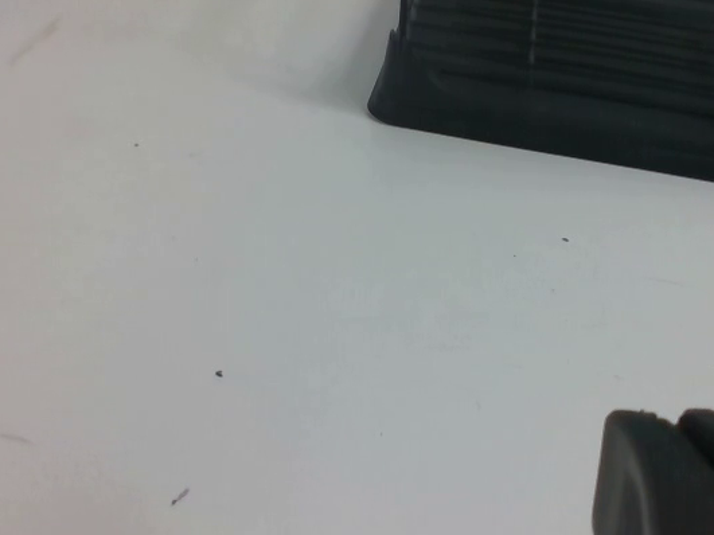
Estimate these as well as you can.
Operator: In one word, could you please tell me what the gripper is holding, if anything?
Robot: Nothing
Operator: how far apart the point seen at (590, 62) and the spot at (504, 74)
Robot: roughly 53mm
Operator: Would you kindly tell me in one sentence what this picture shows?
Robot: A pale, scuffed surface with small dark specks is shown, with a black ridged object at the top right and part of a dark gripper at the bottom right.
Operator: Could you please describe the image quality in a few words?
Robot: Slightly soft and low-resolution
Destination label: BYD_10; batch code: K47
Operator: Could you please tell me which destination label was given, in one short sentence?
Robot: The destination label is BYD_10.
